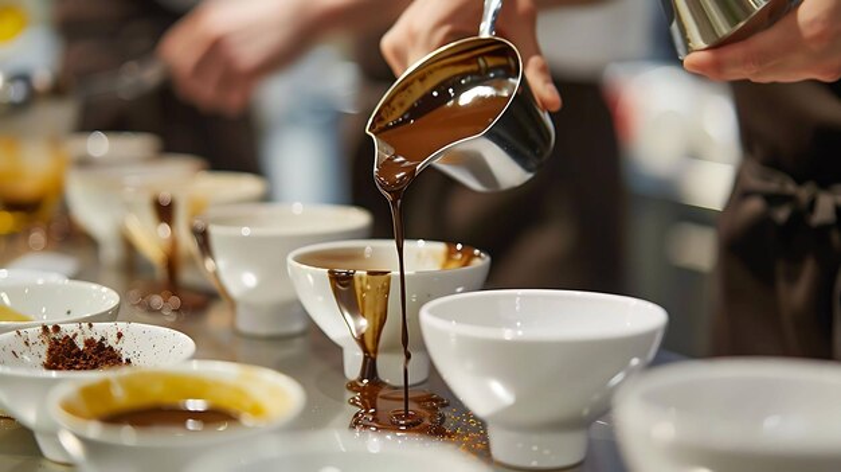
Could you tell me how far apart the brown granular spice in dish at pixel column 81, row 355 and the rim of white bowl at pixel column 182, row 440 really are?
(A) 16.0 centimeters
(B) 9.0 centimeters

A

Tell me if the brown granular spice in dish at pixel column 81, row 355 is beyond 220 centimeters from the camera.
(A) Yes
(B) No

B

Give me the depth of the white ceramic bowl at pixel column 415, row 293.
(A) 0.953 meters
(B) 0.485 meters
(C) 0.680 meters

A

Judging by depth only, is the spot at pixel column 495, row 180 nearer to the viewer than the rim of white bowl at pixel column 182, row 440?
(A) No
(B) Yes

A

